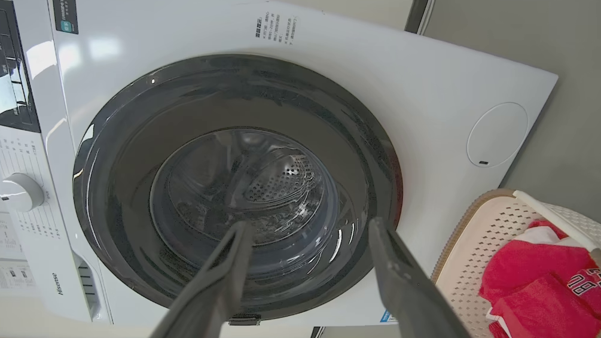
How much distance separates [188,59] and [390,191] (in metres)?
0.356

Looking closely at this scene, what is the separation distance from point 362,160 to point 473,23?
54.3 cm

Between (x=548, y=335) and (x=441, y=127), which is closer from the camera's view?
(x=548, y=335)

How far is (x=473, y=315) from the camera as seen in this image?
1.622 ft

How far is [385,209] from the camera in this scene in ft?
1.632

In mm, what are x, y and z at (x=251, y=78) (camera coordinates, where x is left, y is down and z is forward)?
(63, -116, 400)

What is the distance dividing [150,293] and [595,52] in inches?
32.91

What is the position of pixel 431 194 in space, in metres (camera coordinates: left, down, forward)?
(-0.241, 0.046, 0.533)

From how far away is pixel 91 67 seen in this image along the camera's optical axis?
0.410 metres

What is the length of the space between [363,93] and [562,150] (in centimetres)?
33.7

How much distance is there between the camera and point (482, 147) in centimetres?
51.8

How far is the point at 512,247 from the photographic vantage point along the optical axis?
440mm

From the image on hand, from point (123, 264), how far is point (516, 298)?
0.635 meters

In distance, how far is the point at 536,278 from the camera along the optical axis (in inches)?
15.97

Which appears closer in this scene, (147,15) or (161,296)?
(147,15)

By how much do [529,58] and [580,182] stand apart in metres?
0.261

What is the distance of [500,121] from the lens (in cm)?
50.0

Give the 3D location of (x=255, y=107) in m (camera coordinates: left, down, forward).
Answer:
(0.062, -0.083, 0.418)

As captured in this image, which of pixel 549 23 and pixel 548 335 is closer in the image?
pixel 548 335

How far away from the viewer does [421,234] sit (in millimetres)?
556

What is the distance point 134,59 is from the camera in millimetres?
405
